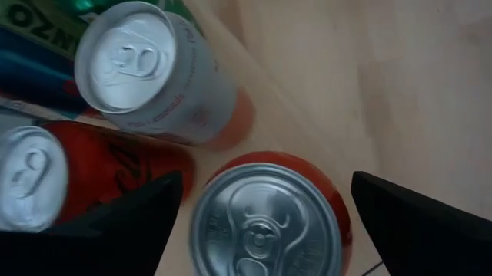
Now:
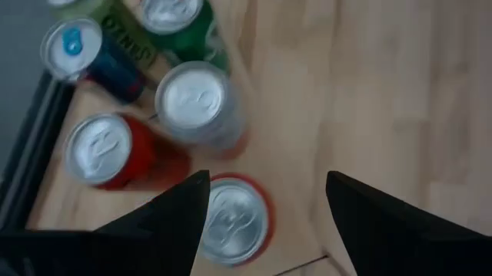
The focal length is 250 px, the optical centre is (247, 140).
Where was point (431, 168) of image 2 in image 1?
out of view
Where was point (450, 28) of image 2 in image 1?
out of view
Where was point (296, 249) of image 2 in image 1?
hidden
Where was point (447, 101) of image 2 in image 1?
out of view
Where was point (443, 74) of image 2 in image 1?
out of view
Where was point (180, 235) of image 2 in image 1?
on the gripper
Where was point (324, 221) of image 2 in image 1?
hidden
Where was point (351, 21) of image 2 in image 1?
out of view
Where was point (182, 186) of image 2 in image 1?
on the gripper
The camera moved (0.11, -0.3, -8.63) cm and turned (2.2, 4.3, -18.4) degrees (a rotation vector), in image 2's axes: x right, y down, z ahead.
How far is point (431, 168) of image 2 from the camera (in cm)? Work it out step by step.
In image 1: out of view, so can't triangulate
Depth: about 31.0 cm
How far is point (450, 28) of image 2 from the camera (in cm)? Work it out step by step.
In image 1: out of view, so can't triangulate
Depth: about 34.9 cm
